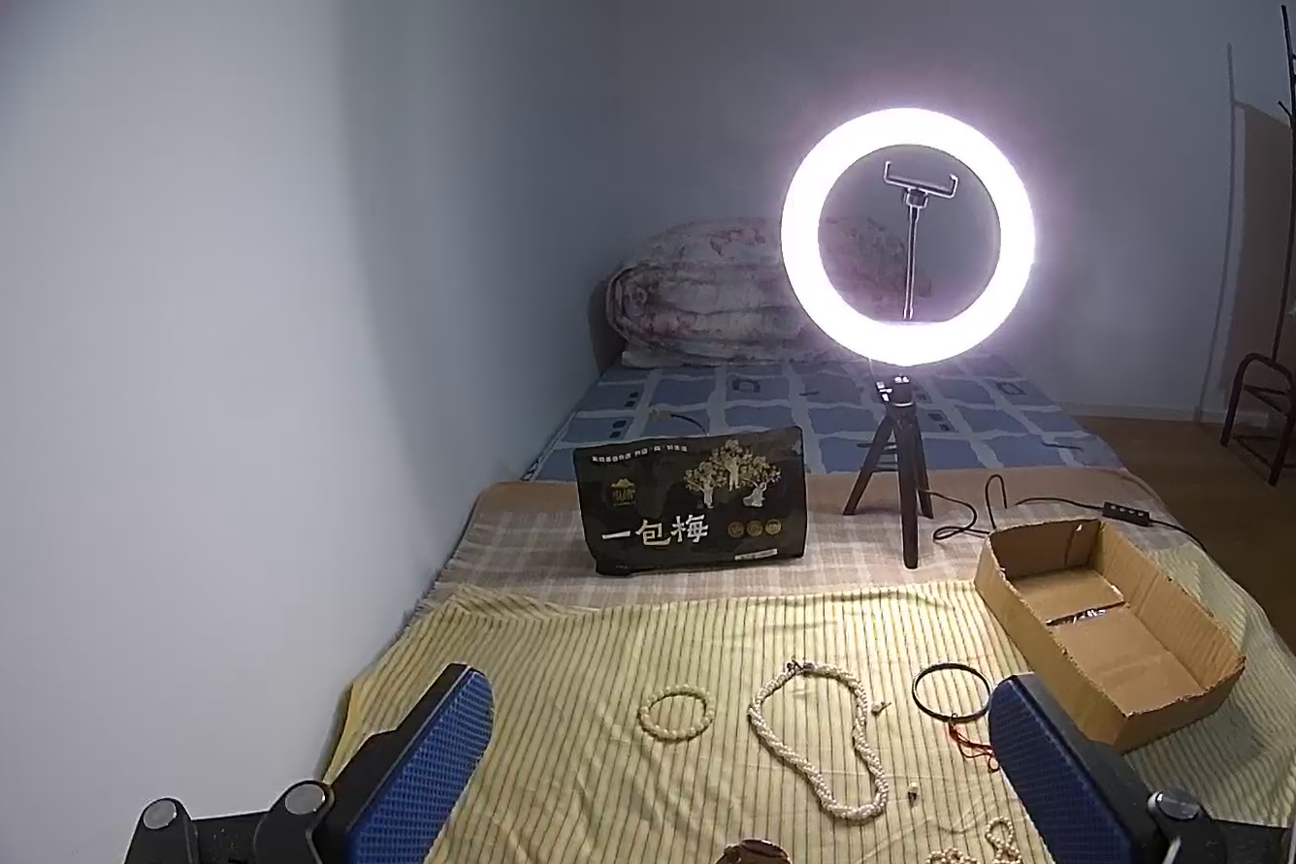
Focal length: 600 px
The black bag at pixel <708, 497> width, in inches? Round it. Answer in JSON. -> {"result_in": 5}
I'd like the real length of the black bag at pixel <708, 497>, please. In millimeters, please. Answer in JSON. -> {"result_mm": 234}
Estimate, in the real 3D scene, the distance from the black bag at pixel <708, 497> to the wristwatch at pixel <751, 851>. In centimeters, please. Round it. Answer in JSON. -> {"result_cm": 36}
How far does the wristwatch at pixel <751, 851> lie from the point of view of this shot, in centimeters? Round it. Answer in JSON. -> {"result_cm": 34}
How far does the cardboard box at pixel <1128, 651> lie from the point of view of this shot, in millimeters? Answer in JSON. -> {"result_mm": 473}
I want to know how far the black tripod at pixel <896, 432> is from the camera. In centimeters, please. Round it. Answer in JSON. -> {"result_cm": 63}
